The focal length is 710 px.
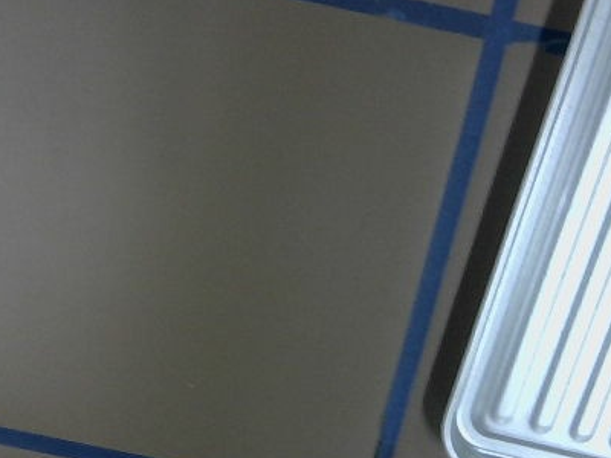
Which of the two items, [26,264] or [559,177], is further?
[26,264]

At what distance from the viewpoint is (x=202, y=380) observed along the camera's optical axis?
1.130 ft

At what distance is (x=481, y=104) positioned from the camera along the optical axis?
302mm

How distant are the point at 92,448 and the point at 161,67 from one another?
0.191m

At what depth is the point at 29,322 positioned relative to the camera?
34.2 cm

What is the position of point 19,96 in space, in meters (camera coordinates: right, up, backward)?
(-0.125, 0.058, -0.315)

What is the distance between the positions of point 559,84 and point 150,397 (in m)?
0.237

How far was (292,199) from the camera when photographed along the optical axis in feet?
1.046

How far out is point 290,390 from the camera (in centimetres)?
34.3

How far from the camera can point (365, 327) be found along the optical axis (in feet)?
1.088

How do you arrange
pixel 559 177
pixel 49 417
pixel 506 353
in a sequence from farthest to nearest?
1. pixel 49 417
2. pixel 506 353
3. pixel 559 177

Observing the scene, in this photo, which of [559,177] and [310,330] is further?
[310,330]

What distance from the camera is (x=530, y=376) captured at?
1.079 feet

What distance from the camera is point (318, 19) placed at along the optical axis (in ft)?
0.980

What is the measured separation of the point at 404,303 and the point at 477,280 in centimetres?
3.5

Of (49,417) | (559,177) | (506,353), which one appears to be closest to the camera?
(559,177)

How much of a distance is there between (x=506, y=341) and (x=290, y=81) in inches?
6.03

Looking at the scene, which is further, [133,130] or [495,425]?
[495,425]

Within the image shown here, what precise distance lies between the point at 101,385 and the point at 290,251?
116mm

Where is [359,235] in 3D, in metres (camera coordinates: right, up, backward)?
(0.025, -0.003, -0.321)

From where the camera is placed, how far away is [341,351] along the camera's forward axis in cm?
33.6

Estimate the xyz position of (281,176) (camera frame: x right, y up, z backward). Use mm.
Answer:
(-10, 23, -316)

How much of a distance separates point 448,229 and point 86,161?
165 millimetres
